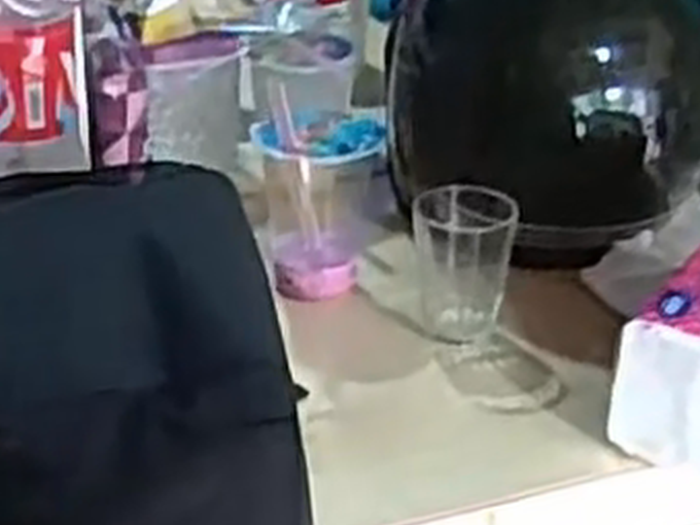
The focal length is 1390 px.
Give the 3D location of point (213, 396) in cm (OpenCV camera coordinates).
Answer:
(-6.9, 6.7, 69.3)

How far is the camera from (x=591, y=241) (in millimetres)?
1028

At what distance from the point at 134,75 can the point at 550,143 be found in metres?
0.320

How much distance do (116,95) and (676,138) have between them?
416mm

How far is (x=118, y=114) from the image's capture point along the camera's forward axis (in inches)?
41.80

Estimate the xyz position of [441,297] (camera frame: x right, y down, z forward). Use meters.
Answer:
(0.061, 0.024, 0.946)

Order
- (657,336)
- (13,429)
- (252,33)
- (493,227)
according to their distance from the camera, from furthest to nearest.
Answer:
(252,33), (493,227), (657,336), (13,429)

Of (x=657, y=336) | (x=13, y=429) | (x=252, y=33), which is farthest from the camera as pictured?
(x=252, y=33)

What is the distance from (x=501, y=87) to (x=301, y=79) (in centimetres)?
15.7

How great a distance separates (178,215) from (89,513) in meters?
0.209

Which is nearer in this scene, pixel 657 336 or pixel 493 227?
pixel 657 336

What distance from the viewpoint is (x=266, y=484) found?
697 mm

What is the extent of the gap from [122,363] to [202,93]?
0.505m

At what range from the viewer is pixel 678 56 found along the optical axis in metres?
1.016

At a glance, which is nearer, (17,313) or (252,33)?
(17,313)

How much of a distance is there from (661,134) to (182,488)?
0.498 m

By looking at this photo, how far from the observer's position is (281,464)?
0.700 m

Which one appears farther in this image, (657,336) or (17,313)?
(657,336)

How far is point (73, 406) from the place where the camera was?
673 mm

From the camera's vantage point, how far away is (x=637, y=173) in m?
1.016

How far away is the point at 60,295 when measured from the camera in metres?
0.712

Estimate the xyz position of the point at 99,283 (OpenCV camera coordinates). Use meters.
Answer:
(-0.132, 0.011, 0.728)

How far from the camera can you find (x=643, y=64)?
1.003m
